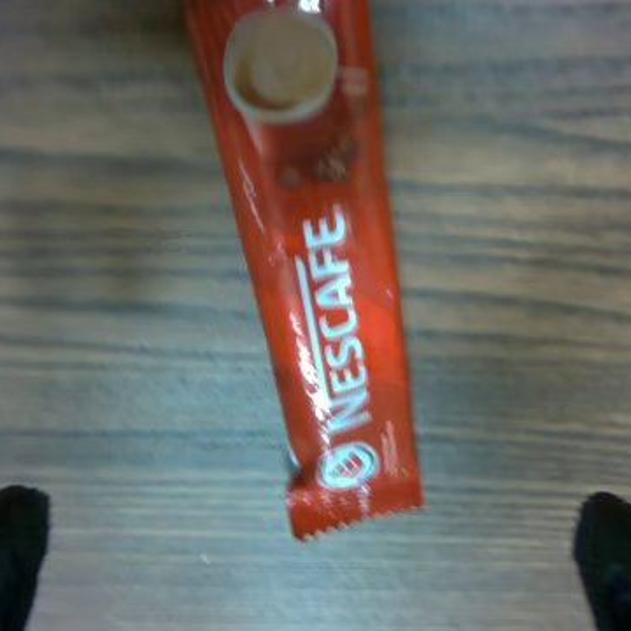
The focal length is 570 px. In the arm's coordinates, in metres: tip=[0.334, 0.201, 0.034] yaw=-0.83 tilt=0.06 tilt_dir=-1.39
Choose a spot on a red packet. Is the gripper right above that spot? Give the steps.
Red packet: pixel (281, 51)
Spot straight below the gripper: (306, 417)
Gap right in the picture ≈ -0.003 m
Gap up in the picture ≈ 0.071 m
Picture right, in the arm's axes = (cos(yaw), sin(yaw)) = (cos(-0.83), sin(-0.83)) = (0.675, -0.738)
Picture up, in the arm's axes = (-sin(yaw), cos(yaw)) = (0.738, 0.675)
Move = gap right × picture right + gap up × picture up = -0.003 × (0.675, -0.738) + 0.071 × (0.738, 0.675) = (0.050, 0.050) m
Target = tip + move = (0.334, 0.201) + (0.050, 0.050) = (0.384, 0.251) m
Length of the move = √(0.050² + 0.050²) = 0.071 m
Lined up (within 0.02 m)? 0.071 ≥ 0.02, so no
